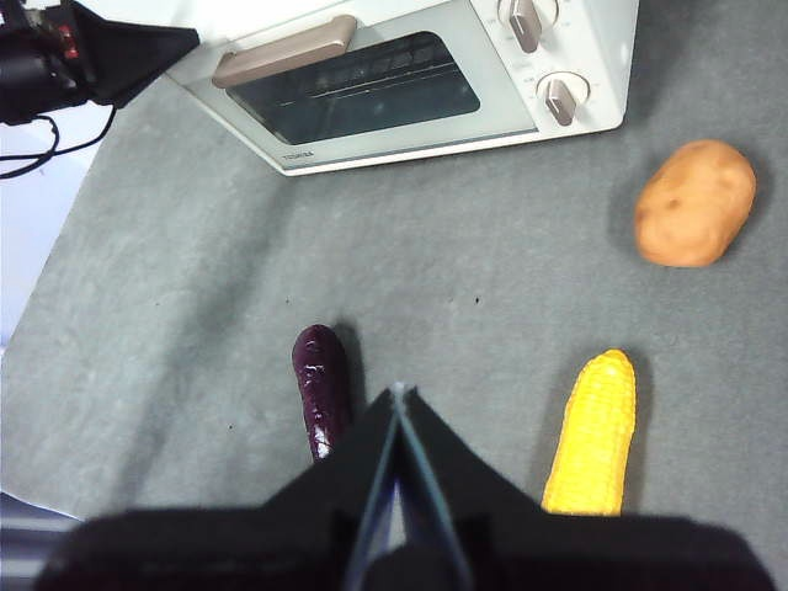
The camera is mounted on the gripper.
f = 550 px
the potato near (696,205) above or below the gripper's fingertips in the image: above
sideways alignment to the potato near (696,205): 0.182 m right
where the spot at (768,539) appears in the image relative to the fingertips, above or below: below
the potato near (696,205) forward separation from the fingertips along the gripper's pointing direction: 0.227 m
